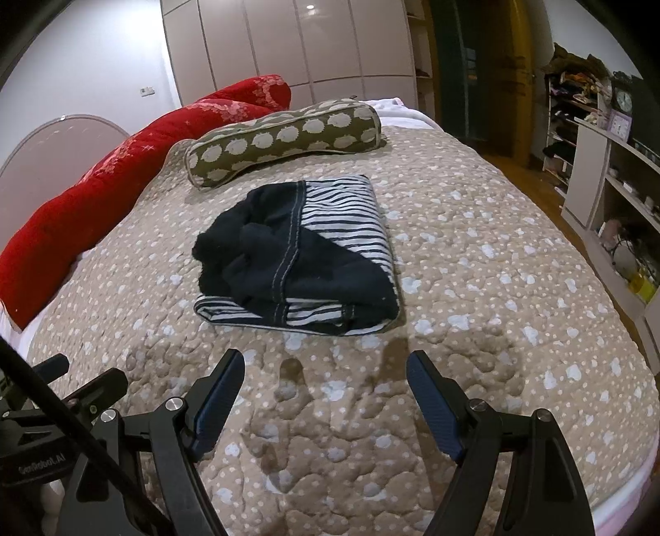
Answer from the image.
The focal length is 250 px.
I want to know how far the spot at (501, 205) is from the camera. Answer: In camera coordinates, the spot at (501, 205) has a depth of 23.9 cm.
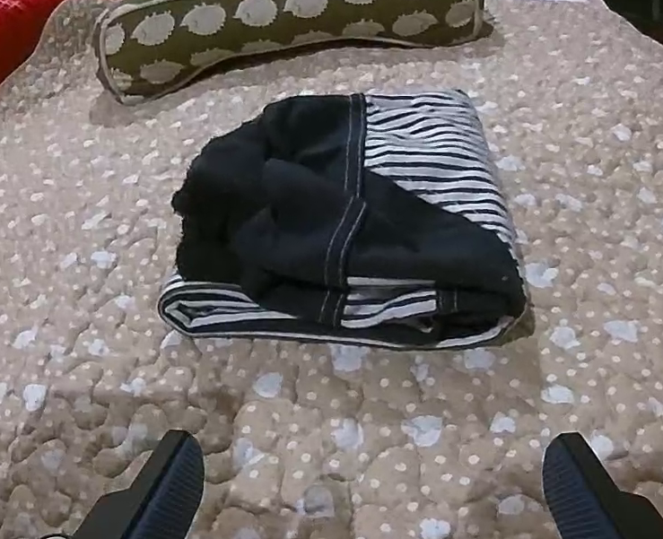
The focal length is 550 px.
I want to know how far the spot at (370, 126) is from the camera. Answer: In camera coordinates, the spot at (370, 126) has a depth of 25.9 cm.
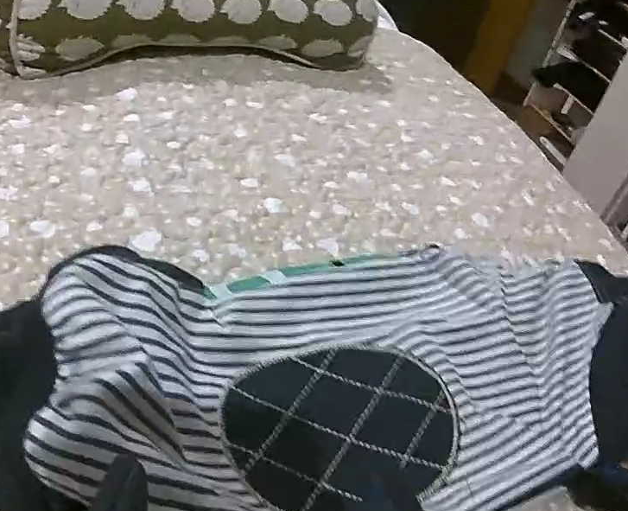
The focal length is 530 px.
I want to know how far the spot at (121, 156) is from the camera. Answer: In camera coordinates, the spot at (121, 156) has a depth of 34.1 cm.
